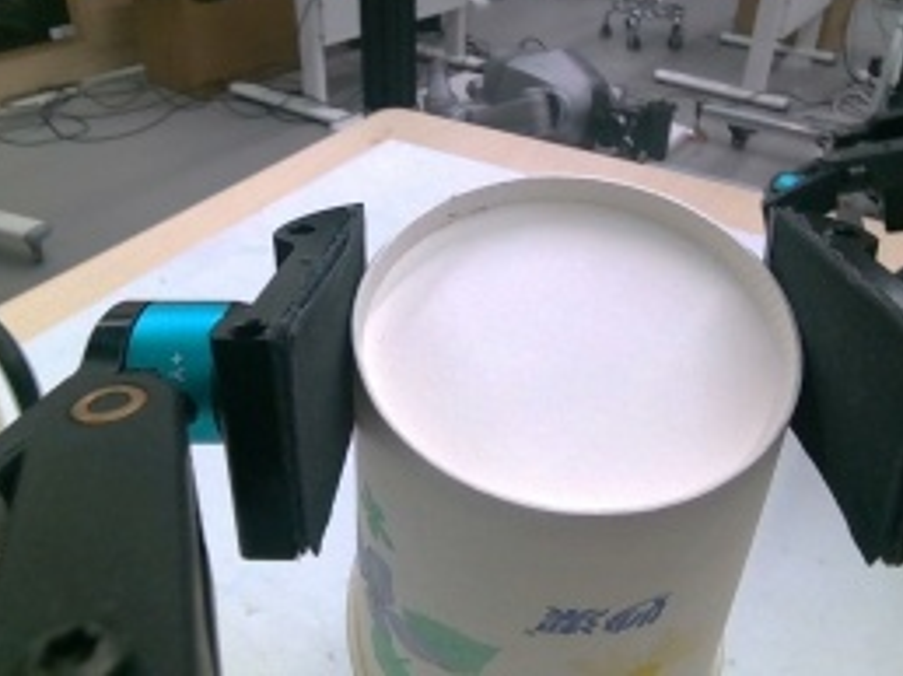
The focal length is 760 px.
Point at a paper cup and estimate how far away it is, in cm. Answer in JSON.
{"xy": [575, 348], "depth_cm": 8.1}
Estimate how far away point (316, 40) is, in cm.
228.7
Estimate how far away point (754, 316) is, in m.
0.085
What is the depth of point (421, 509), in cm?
7.3
